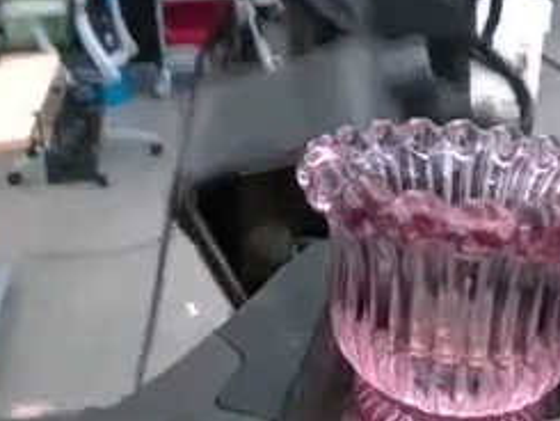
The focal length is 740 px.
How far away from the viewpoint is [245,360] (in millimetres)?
71

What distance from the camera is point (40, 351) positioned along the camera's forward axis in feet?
7.807

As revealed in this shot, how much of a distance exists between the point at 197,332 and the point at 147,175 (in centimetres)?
121.7

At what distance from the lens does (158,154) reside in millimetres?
3670

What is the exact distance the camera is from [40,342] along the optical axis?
2414mm

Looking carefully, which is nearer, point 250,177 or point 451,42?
point 250,177

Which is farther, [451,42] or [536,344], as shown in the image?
[451,42]

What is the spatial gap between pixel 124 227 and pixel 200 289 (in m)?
0.572

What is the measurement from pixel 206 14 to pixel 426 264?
441.3 centimetres

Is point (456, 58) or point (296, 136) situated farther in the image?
point (456, 58)

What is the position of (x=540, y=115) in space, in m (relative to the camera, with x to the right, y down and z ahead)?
(1.399, -0.506, 3.807)

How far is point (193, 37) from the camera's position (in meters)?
4.334

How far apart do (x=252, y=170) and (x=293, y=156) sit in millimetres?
10

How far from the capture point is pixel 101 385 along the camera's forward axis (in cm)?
221.4

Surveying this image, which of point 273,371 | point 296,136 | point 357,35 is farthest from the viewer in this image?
point 357,35

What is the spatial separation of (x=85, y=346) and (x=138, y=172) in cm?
125.9

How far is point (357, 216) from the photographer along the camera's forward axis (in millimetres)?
79

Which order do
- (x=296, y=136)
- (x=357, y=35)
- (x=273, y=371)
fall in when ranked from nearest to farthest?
1. (x=273, y=371)
2. (x=296, y=136)
3. (x=357, y=35)

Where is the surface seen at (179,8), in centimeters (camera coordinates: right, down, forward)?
(-56.6, -116.3, 428.1)

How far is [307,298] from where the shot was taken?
86 mm

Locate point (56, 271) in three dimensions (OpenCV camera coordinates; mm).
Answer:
(-779, 208, 2775)

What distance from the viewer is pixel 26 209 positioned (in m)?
3.212
